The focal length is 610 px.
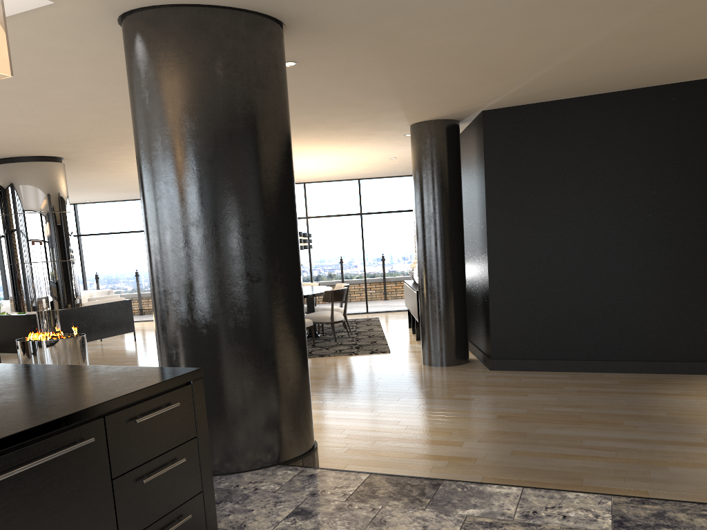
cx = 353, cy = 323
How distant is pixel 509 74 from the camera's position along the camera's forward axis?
4918 millimetres

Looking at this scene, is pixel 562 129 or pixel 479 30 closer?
pixel 479 30

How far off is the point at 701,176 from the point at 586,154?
104 cm

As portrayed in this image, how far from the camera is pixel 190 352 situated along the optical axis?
132 inches

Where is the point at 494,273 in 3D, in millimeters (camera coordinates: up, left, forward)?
(529, -1492, 6473)

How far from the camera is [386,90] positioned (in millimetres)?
5193

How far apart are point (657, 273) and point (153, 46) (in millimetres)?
4910

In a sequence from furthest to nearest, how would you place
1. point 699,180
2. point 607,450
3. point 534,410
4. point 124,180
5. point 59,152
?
point 124,180
point 59,152
point 699,180
point 534,410
point 607,450

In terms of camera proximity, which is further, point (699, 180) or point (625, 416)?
point (699, 180)

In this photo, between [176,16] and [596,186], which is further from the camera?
[596,186]

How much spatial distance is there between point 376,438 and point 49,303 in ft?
16.2

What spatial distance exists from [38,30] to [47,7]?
1.15 feet

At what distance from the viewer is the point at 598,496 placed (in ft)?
9.36

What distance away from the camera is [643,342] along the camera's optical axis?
6.02 m

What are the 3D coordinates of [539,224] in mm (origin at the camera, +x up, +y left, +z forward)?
(1010, -1901, 6228)

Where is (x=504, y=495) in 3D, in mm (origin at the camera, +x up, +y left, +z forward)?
(-828, -727, 2937)

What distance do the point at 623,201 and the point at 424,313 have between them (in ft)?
7.78

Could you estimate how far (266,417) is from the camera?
11.5ft

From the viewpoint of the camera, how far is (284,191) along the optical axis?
3.49 m

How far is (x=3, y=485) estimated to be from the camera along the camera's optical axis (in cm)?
145

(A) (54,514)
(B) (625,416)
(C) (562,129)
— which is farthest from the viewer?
(C) (562,129)

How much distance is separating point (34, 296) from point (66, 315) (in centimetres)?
203

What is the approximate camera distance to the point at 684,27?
4015 millimetres
